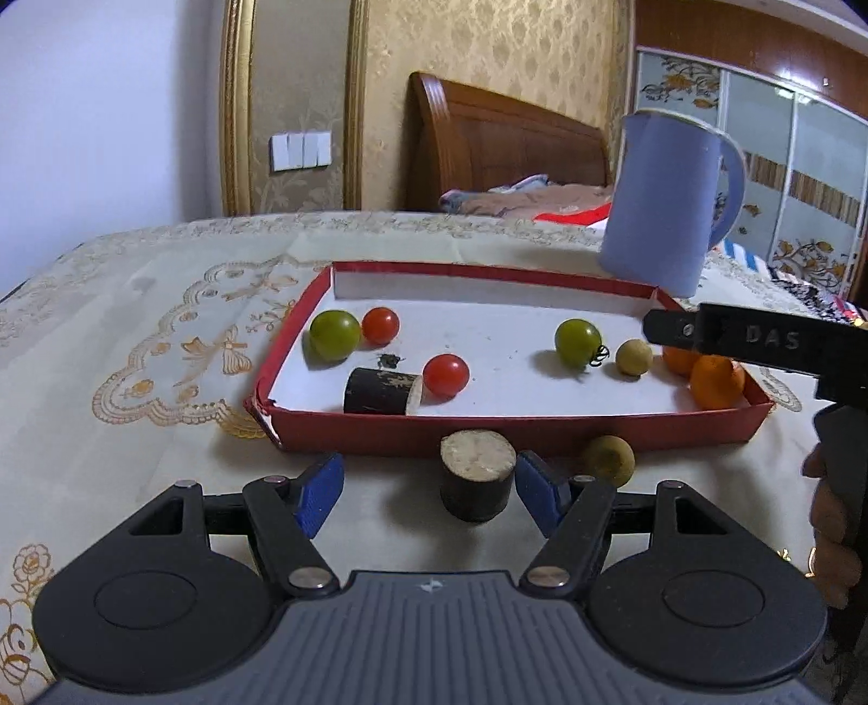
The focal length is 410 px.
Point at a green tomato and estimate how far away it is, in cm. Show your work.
Location: (336, 331)
Endpoints: (309, 335), (360, 335)
Apparent size = 360 - 309 = 51 px
Real size ≈ 3.3 cm
Distance from the camera = focal length * real size / apparent size = 410 * 3.3 / 51 = 26.5 cm
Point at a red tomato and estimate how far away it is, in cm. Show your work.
Location: (447, 373)
Endpoints: (429, 391), (461, 359)
Apparent size = sqrt((461 - 429)^2 + (391 - 359)^2) = 45 px
Real size ≈ 2.7 cm
Distance from the camera = focal length * real size / apparent size = 410 * 2.7 / 45 = 24.6 cm
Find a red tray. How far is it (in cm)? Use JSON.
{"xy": [495, 316], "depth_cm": 33.8}
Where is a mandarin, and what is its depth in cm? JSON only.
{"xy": [715, 378], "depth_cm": 23.3}
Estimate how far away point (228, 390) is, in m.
0.233
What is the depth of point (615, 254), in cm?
47.7
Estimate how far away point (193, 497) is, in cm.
8.2
